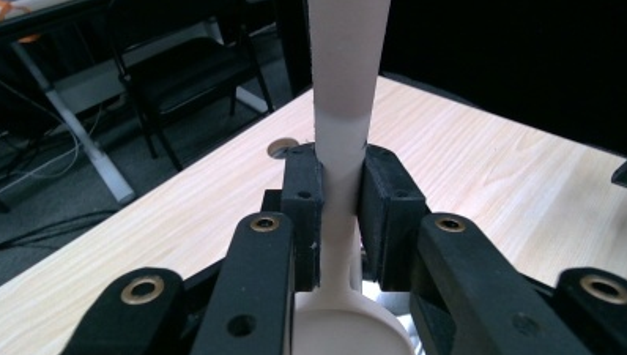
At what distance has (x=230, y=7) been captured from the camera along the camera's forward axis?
119.0 cm

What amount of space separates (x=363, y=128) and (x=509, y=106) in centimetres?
86.2

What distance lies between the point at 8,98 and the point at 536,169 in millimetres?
2039

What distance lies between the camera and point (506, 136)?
47.1cm

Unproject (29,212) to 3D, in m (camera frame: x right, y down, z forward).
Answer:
(-1.193, 0.145, 1.429)

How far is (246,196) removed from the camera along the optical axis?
450 millimetres

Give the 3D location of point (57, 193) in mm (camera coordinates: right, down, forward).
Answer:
(-1121, 69, 1491)

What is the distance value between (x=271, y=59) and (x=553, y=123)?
1.647 meters

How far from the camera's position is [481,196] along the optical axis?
40.6 centimetres

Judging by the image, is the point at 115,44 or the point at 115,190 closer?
the point at 115,44

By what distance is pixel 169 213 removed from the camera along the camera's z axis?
0.443 metres

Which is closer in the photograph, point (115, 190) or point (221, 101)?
point (115, 190)

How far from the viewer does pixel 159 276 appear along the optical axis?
0.205 ft

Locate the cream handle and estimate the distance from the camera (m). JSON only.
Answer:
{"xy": [347, 79], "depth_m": 0.078}

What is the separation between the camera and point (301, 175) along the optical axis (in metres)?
0.088

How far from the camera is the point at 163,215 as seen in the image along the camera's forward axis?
17.44 inches

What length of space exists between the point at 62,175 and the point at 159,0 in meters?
1.067

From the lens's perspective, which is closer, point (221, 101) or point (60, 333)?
point (60, 333)
